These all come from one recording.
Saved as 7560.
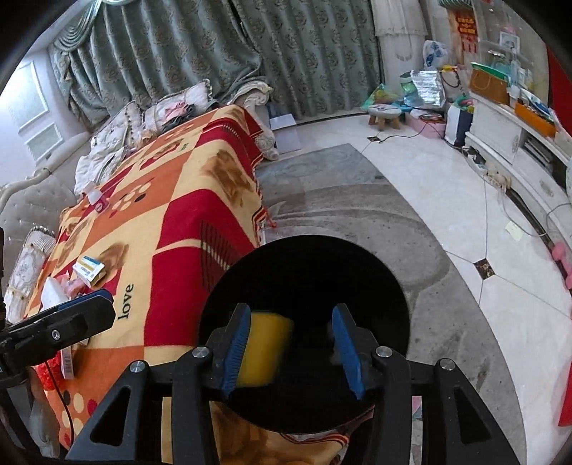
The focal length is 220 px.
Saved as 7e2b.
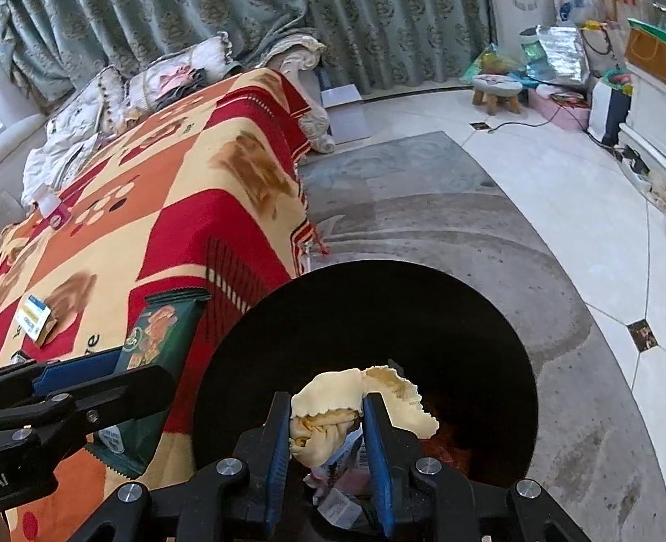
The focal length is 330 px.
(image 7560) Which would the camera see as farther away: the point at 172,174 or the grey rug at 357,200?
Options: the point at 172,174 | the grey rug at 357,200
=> the grey rug at 357,200
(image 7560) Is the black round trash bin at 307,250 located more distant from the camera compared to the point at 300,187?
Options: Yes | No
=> No
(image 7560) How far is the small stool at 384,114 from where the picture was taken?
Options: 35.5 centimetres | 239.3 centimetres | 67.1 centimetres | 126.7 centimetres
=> 126.7 centimetres
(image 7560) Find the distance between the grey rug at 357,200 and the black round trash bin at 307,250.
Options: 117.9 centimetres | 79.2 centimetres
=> 79.2 centimetres
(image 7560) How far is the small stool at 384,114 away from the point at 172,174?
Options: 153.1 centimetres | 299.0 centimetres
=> 153.1 centimetres
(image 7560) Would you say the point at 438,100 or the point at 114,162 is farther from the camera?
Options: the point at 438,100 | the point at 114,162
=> the point at 114,162
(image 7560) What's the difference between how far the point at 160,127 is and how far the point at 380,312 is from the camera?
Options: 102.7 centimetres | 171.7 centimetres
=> 102.7 centimetres
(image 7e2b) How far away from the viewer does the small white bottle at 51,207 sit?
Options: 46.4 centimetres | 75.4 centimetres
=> 46.4 centimetres
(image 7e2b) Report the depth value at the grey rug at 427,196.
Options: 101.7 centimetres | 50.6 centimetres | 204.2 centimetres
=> 101.7 centimetres
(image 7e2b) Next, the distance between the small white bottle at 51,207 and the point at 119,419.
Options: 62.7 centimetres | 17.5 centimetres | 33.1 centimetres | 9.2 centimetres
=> 62.7 centimetres
